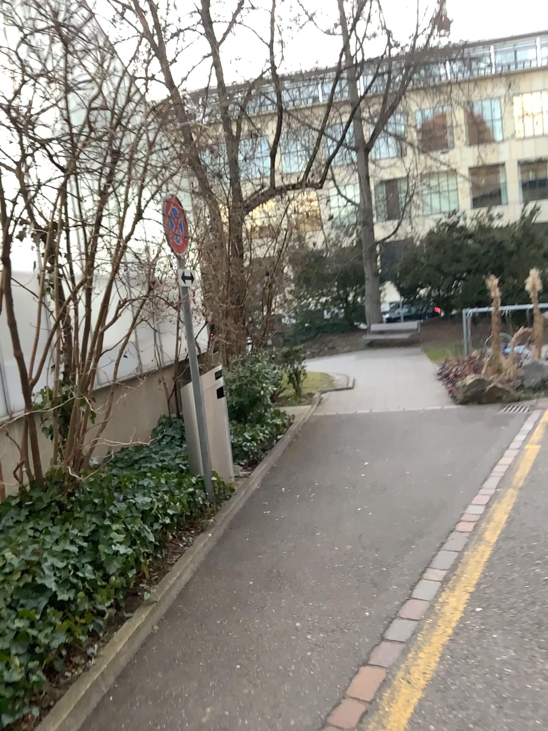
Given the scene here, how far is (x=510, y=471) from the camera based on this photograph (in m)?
4.82

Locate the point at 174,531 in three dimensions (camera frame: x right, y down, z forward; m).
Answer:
(-0.63, 1.11, 3.87)

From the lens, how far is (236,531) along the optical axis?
13.7 feet

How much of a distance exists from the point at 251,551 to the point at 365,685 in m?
1.51

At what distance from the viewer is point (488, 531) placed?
379cm

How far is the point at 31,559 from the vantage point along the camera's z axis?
2.91 metres

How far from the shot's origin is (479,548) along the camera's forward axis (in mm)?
3564

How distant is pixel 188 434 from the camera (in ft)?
15.2

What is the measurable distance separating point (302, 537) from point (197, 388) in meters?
1.43

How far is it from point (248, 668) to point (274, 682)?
0.15 meters

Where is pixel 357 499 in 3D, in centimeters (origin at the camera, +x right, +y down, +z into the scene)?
(64, 108, 459)

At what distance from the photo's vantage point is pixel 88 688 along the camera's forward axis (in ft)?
7.98

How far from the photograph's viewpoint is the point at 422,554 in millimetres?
3561

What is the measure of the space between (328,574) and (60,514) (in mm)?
1550

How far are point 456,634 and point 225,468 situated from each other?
237cm

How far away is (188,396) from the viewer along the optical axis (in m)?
4.70

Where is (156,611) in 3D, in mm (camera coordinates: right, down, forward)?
(-577, 1263, 3016)
